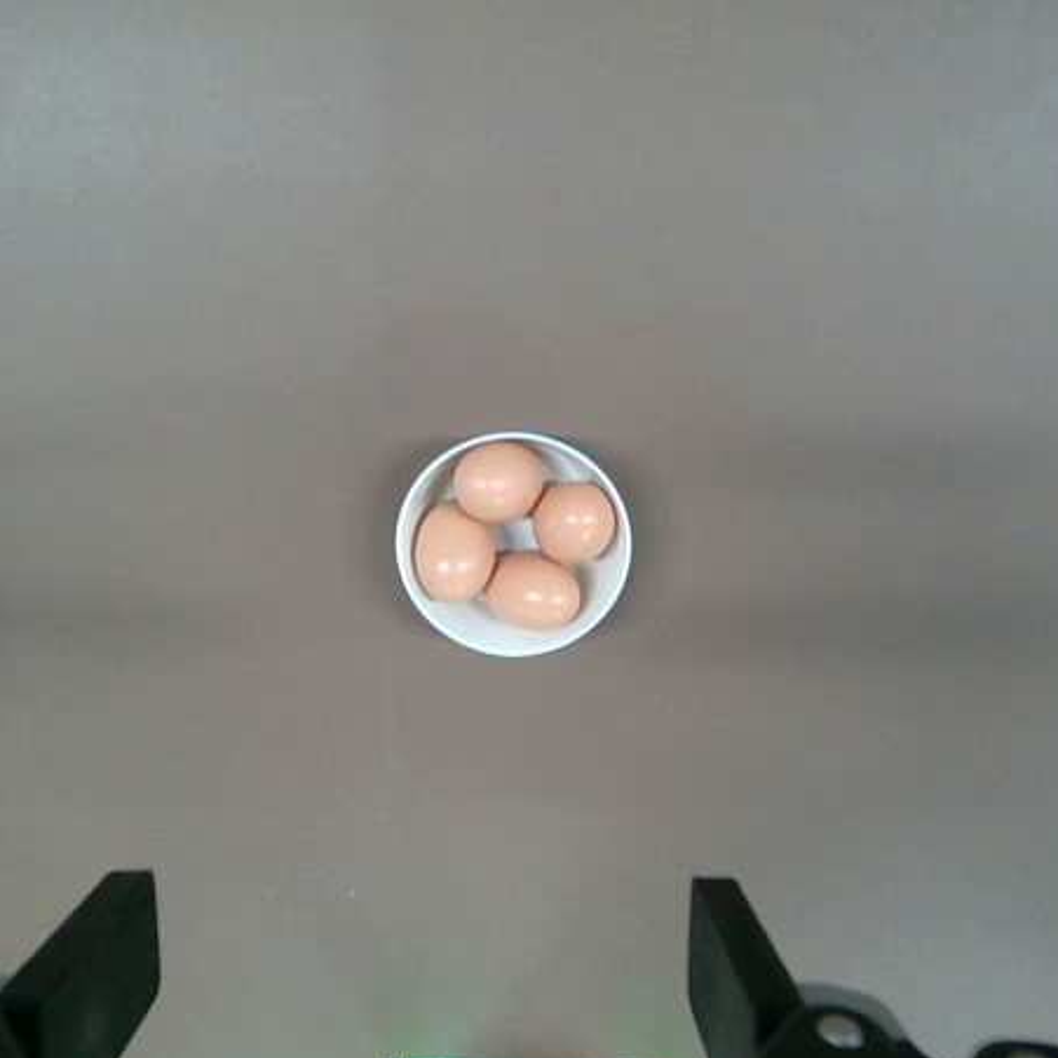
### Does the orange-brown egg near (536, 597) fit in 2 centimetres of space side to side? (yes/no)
no

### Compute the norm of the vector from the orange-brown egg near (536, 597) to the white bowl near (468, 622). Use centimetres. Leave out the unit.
4.8

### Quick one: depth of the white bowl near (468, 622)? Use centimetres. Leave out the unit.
49.1

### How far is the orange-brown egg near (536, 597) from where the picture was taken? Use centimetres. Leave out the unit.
46.3

